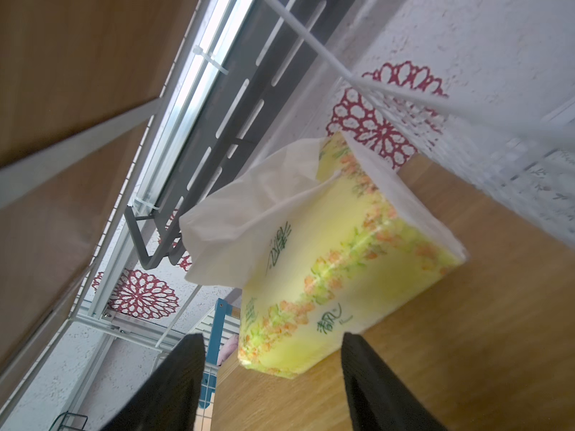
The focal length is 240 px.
Q1. Depth check: which is nearer the camera, point x=254, y=354 or point x=112, y=341?
A1. point x=254, y=354

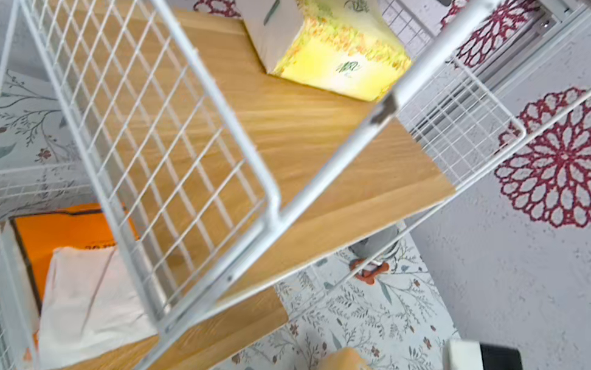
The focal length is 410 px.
Q2. Depth check: which is nearer the camera, point x=523, y=24 or point x=298, y=316?
A2. point x=298, y=316

